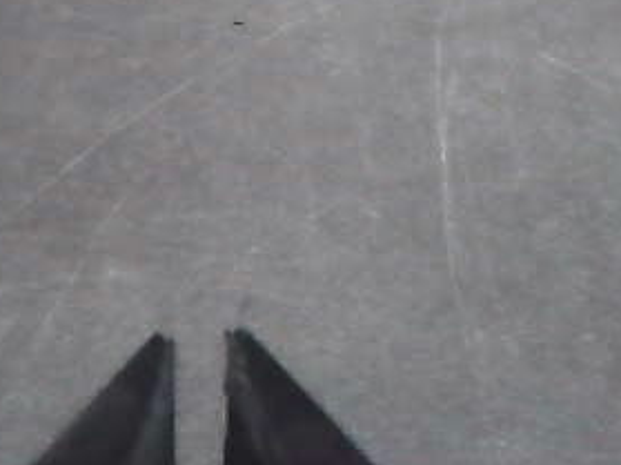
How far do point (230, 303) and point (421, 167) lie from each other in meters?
0.114

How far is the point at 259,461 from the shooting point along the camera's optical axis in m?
0.095

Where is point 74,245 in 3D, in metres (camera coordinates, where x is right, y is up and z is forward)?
(-0.073, -0.005, 0.310)

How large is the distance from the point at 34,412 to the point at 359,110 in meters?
0.203

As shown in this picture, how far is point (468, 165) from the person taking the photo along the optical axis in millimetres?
395

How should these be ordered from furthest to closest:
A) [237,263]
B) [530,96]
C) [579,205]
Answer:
1. [530,96]
2. [579,205]
3. [237,263]

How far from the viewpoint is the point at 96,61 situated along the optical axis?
0.399m

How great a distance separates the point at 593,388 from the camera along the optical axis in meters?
0.313

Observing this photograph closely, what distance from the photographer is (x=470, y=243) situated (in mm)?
356

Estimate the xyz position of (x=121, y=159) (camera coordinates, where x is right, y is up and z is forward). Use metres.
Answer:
(-0.067, 0.026, 0.351)

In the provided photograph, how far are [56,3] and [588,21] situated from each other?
0.273 meters

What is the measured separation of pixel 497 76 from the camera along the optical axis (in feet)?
1.502

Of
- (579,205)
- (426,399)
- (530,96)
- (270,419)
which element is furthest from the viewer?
(530,96)

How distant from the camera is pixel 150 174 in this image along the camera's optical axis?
348mm

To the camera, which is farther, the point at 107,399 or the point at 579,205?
the point at 579,205

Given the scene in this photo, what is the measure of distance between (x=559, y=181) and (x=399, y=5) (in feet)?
0.475

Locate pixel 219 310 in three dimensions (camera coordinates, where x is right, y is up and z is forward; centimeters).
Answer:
(-2.7, -2.3, 30.2)

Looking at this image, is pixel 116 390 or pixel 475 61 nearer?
pixel 116 390

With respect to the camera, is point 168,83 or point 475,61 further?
point 475,61

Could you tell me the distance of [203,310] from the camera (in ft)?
0.987

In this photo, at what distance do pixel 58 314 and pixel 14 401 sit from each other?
1.33 inches

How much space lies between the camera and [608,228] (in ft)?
1.249

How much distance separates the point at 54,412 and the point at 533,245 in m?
0.180
